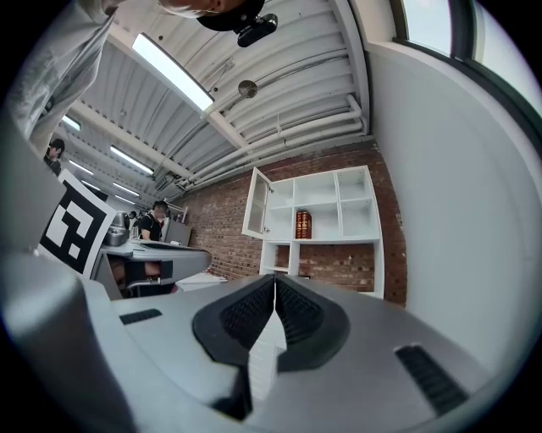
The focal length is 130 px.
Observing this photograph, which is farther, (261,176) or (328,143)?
(328,143)

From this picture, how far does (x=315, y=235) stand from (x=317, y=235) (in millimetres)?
17

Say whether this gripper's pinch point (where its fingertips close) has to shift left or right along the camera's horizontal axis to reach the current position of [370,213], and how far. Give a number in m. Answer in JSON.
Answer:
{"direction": "right", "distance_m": 0.834}

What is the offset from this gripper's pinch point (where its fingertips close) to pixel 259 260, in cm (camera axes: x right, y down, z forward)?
(-16.7, 52.8, 140.7)

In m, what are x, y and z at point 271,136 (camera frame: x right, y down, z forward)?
(-0.030, -0.989, 1.516)

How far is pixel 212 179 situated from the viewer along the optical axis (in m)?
2.532

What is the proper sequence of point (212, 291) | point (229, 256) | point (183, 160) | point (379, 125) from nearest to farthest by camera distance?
point (212, 291) → point (379, 125) → point (229, 256) → point (183, 160)

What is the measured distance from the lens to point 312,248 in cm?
125.3

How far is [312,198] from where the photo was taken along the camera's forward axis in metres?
1.372

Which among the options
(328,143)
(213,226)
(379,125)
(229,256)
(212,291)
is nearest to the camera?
(212,291)

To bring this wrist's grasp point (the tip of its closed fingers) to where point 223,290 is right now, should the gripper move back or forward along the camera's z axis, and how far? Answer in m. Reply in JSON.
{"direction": "back", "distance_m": 0.034}

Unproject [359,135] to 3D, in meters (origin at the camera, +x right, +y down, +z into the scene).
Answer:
(1.053, -0.950, 1.262)

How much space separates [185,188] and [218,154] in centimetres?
158.3

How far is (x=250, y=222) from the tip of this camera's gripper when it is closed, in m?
0.974

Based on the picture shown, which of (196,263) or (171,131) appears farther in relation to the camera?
(171,131)

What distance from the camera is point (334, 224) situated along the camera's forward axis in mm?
1168

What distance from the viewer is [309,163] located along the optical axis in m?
1.643

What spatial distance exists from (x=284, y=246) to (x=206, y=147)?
2.379 metres

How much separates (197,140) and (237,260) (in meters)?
2.273

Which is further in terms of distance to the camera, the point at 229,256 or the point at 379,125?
the point at 229,256

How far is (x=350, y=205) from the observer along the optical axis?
1.011m

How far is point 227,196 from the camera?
2310 millimetres

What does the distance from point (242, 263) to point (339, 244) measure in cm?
120.8

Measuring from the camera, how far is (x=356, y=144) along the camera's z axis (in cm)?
138.4

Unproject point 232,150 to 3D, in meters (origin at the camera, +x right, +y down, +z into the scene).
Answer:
(-0.799, -1.201, 2.279)

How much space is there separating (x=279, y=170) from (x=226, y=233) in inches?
51.14

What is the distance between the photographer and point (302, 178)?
1268mm
